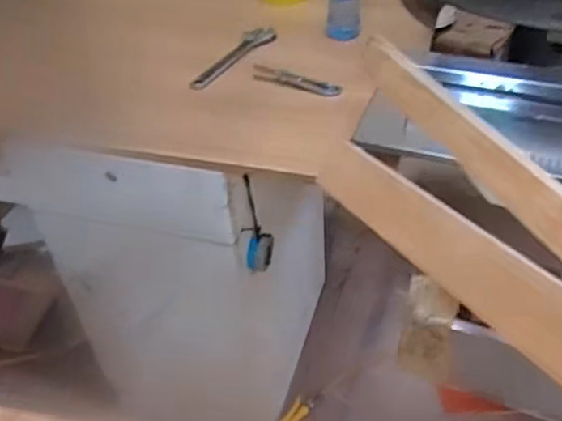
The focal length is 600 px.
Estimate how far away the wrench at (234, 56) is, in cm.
108.0
